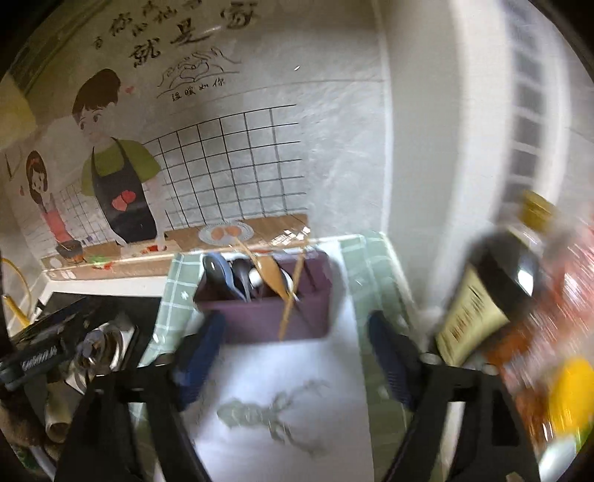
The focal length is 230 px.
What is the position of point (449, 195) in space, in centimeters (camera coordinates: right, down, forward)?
(14.9, -5.5, 18.2)

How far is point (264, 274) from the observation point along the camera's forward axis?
0.32 m

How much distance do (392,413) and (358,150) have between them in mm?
384

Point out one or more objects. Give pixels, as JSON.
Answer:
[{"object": "dark sauce bottle", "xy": [494, 293]}]

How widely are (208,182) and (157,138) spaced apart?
0.13 meters

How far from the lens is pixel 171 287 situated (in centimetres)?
40.7

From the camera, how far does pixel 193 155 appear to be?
333 millimetres

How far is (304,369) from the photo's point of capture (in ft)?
0.96

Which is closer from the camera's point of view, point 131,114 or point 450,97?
point 450,97

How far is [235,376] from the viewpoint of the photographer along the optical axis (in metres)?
0.29

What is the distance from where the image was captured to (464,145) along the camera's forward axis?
0.455 ft

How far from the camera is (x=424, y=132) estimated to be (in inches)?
8.04

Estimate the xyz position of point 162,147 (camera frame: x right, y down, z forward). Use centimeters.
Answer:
(-23.3, -18.2, 31.8)

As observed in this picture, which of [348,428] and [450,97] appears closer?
[450,97]

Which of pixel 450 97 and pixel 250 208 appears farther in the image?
pixel 250 208

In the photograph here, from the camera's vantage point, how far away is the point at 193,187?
37.0cm

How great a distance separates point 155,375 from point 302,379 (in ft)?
0.85

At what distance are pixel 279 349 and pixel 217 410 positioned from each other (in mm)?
135
